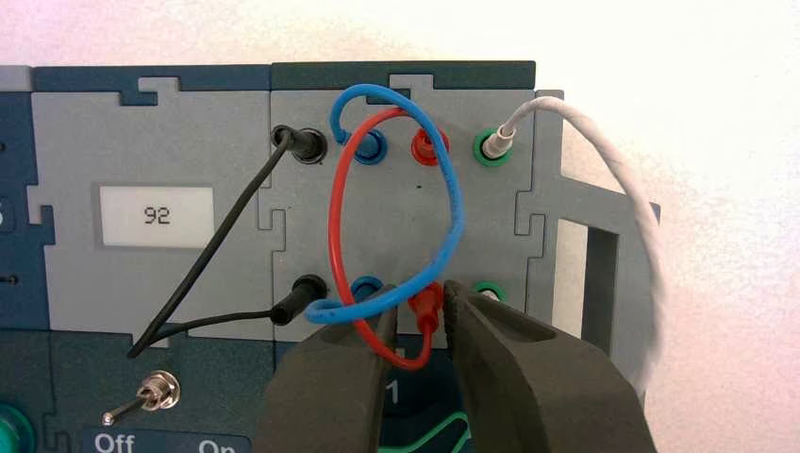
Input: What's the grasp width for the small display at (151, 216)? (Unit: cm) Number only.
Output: 2.4
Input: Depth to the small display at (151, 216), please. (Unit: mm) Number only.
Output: 162
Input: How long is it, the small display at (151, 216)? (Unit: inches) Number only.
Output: 1.9
